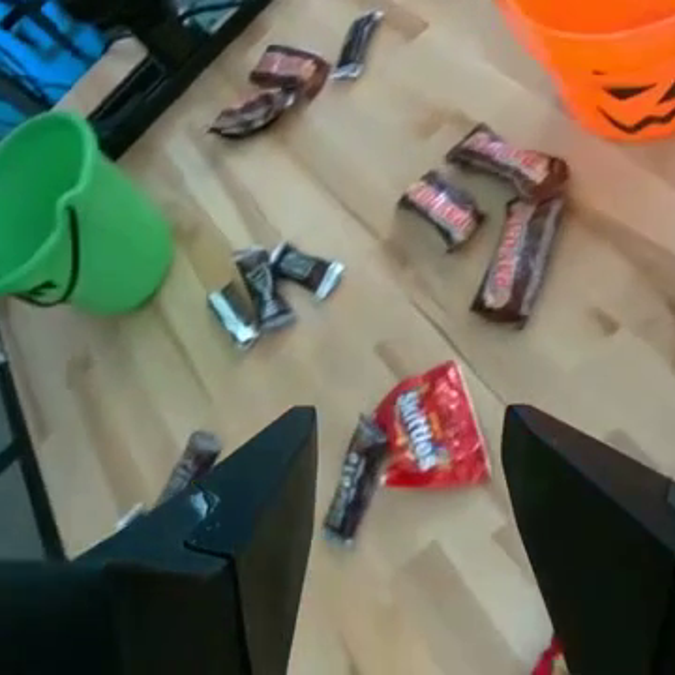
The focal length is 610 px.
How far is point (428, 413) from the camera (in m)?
0.403
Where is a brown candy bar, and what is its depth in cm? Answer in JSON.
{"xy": [540, 171], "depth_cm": 41.5}
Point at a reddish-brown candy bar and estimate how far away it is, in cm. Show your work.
Position in the image: (510, 284)
Edge pixels: (497, 320), (539, 204)
Apparent span = sqrt((539 - 497)^2 + (320 - 204)^2) = 123 px
True span: about 8.3 cm
Depth = focal length * true span / apparent span = 610 * 8.3 / 123 = 41.2 cm
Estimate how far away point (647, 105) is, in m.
0.373
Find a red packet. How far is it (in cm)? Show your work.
Position in the image: (422, 413)
Edge pixels: (423, 373), (439, 486)
Apparent span = sqrt((439 - 423)^2 + (486 - 373)^2) = 114 px
True span: about 7.9 cm
Depth = focal length * true span / apparent span = 610 * 7.9 / 114 = 42.3 cm
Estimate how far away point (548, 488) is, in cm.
8.9
